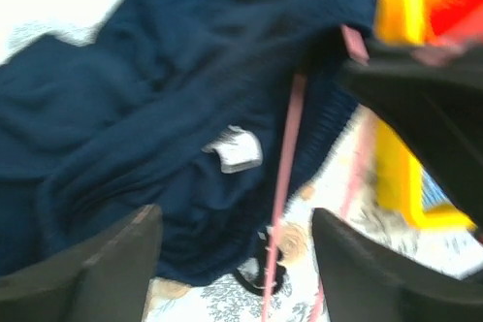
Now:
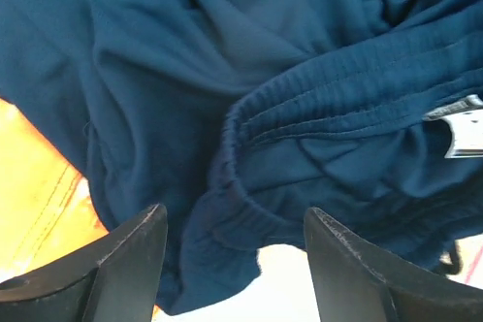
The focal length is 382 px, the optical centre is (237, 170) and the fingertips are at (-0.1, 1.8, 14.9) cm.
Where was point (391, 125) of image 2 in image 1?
[176, 163]
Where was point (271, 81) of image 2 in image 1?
[71, 158]
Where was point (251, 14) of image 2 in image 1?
[44, 115]
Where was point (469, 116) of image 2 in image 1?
[229, 142]
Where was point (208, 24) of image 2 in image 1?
[8, 133]
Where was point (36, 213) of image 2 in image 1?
out of view
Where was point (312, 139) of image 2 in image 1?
[128, 191]
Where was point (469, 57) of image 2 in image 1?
[214, 103]
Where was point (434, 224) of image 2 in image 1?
[244, 226]
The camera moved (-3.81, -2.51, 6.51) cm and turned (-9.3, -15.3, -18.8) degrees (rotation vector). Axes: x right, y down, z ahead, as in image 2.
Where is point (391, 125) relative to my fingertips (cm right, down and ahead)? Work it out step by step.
Match in image 1: (176, 163)
Lens distortion: small
Without the rotation = (176, 163) rotated by (9.3, 15.3, 18.8) degrees = (293, 98)
Parallax in x = 293 - 391 = -98 px
Pixels from centre = 293 - 237 = 56 px
Depth = (focal length × move right - pixels from centre × move ahead) / parallax = (382 × (-3.81) - 56 × 6.51) / (-98) = (-1455.42 - 364.56) / (-98) = -1819.98 / (-98) = 18.6 cm
Right of the camera = (x - centre x) × depth / focal length = (391 - 237) × 18.6 / 382 = 7.5 cm
Down from the camera = (y - centre y) × depth / focal length = (125 - 170) × 18.6 / 382 = -2.2 cm
From the fingertips = (right, down, depth) - fingertips = (7.5, -2.2, 18.6) - (-0.1, 1.8, 14.9) = (7.6, -4.0, 3.7) cm
Between the fingers? no
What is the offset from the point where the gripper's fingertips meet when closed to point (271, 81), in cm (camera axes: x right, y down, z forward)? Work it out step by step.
Match in image 1: (71, 158)
Lens distortion: small
Without the rotation = (71, 158) rotated by (9.3, 15.3, 18.8) degrees = (199, 64)
Parallax in x = 199 - 271 = -72 px
Pixels from centre = 199 - 237 = -38 px
Depth = (focal length × move right - pixels from centre × move ahead) / parallax = (382 × (-3.81) - (-38) × 6.51) / (-72) = (-1455.42 - (-247.38)) / (-72) = -1208.04 / (-72) = 16.8 cm
Right of the camera = (x - centre x) × depth / focal length = (271 - 237) × 16.8 / 382 = 1.5 cm
Down from the camera = (y - centre y) × depth / focal length = (81 - 170) × 16.8 / 382 = -3.9 cm
From the fingertips = (right, down, depth) - fingertips = (1.5, -3.9, 16.8) - (-0.1, 1.8, 14.9) = (1.6, -5.7, 1.9) cm
Between the fingers? no
